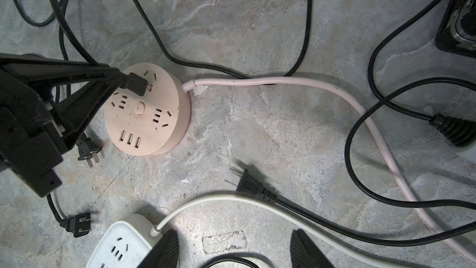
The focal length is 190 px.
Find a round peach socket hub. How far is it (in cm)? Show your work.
Location: (146, 122)
Endpoints: (125, 152), (170, 73)
Apparent span = √((170 − 125)² + (152 − 73)²) = 91 px
True span ≈ 10.6 cm
Depth = focal length × true span / apparent span = 190 × 10.6 / 91 = 22.1 cm
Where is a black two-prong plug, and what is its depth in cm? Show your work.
Location: (76, 224)
Endpoints: (74, 216), (81, 236)
Apparent span = √((81 − 74)² + (236 − 216)²) = 21 px
True span ≈ 2.7 cm
Depth = focal length × true span / apparent span = 190 × 2.7 / 21 = 24.4 cm
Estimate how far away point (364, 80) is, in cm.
20.9
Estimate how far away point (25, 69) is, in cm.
12.7
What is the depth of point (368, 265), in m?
0.20
